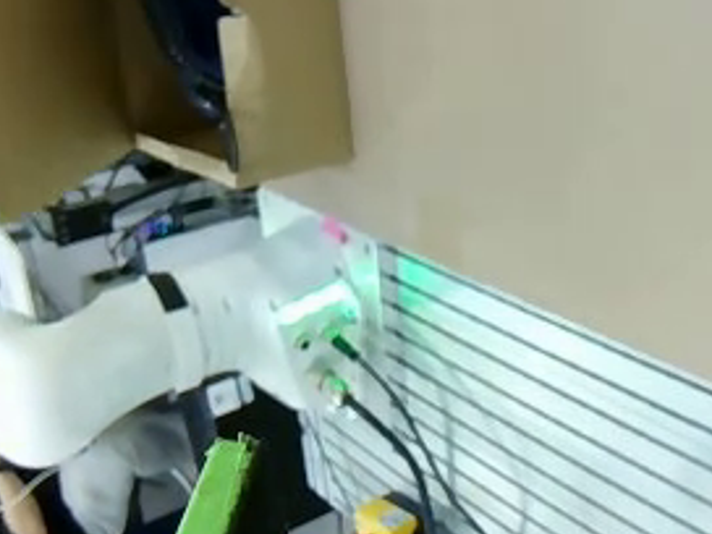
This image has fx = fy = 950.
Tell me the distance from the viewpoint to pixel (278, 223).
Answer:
Approx. 1.061 meters
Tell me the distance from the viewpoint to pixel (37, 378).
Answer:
Approx. 0.784 meters
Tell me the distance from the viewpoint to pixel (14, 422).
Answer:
Approx. 0.786 meters
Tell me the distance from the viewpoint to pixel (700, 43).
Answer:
Approx. 0.365 meters
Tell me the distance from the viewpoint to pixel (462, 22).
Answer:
Approx. 0.494 meters
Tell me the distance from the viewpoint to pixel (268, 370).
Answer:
Approx. 0.961 meters
